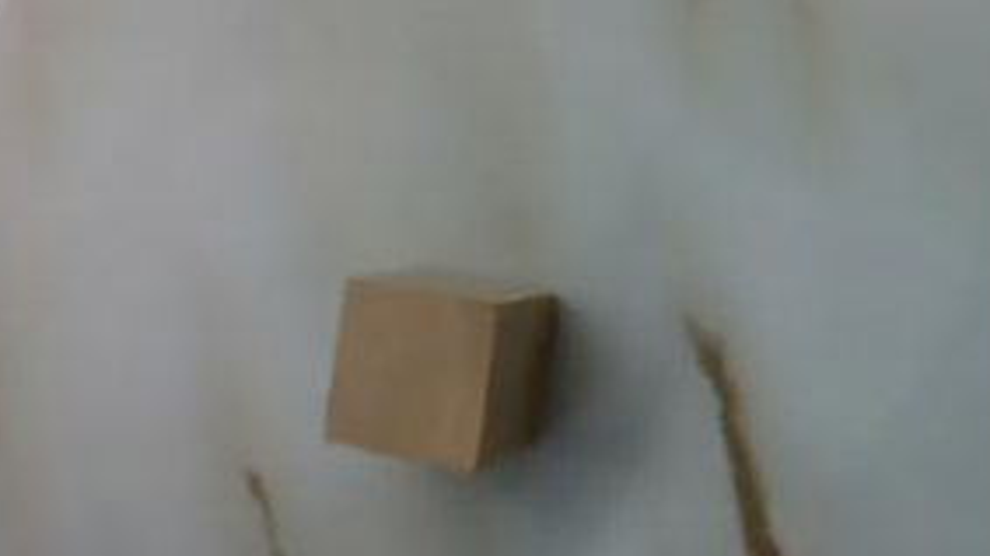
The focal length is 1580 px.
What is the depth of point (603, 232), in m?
0.305
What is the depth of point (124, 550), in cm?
32.6
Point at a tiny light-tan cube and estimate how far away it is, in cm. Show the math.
Pixel: (446, 333)
Edge pixels: (338, 352), (545, 387)
Size in the image = √((545 - 338)² + (387 - 352)²) = 210 px
Physical size ≈ 4.0 cm
Distance from the camera = focal length · physical size / size in the image = 1580 · 4.0 / 210 = 30.1 cm
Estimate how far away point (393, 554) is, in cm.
31.3
